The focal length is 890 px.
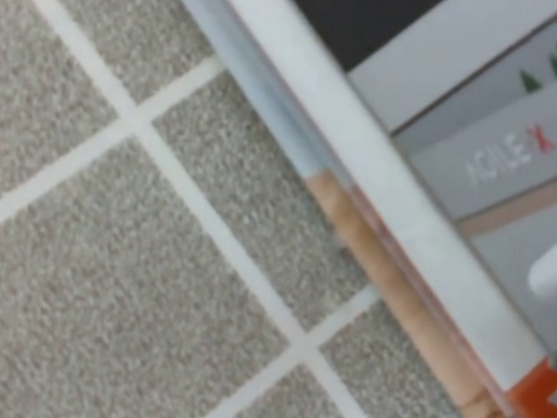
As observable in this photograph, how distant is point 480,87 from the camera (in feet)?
0.400

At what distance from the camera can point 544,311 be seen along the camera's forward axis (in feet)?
0.411

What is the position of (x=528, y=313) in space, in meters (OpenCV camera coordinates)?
(0.035, 0.015, 0.126)

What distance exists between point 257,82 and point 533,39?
0.126 feet

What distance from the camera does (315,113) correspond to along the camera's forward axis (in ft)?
0.400

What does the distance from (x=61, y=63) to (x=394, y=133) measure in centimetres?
4.7

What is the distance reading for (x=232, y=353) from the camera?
0.129 metres

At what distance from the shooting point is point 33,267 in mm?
125

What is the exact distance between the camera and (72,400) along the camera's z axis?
125mm

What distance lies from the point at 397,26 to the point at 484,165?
0.075 feet

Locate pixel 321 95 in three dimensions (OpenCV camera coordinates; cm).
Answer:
(0.6, -1.5, 12.2)

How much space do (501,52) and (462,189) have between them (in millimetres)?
20

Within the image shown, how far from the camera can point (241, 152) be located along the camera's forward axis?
0.426 ft

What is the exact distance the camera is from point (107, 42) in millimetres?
127

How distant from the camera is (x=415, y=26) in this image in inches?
4.81

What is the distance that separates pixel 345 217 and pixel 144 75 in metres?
0.035

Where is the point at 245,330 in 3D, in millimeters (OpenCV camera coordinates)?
(-5, 17, 129)
